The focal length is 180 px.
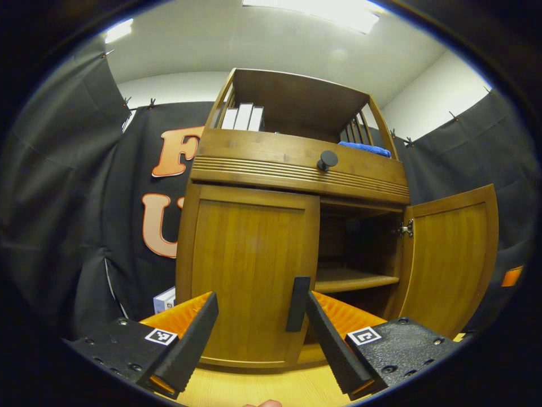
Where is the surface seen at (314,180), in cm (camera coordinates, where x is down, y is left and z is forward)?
(-5.4, -9.0, 36.7)

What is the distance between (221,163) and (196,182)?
67mm

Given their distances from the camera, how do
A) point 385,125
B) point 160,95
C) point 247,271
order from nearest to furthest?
point 247,271 < point 385,125 < point 160,95

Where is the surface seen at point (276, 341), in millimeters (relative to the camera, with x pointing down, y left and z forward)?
(344, -18, 287)

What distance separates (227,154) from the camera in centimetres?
35.7

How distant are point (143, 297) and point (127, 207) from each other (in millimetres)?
510

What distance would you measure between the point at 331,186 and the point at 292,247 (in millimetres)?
167

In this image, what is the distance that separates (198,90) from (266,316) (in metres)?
2.057

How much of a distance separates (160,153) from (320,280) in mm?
885

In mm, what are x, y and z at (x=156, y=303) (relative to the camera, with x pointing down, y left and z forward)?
(325, 324, 361)

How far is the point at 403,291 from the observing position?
0.328m

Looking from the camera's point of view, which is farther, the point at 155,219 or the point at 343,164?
the point at 155,219

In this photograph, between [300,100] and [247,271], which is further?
[300,100]

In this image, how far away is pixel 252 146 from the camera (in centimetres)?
37.0

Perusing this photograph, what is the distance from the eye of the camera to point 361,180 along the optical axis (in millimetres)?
384

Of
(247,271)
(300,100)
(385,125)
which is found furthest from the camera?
(300,100)

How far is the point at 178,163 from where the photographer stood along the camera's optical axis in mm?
725

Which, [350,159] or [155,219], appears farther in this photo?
[155,219]

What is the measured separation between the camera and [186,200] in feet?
1.057

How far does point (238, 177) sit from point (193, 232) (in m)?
0.146

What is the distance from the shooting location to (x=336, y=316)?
0.319 feet

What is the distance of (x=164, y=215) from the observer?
0.680 metres

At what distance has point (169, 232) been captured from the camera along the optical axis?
0.675 metres
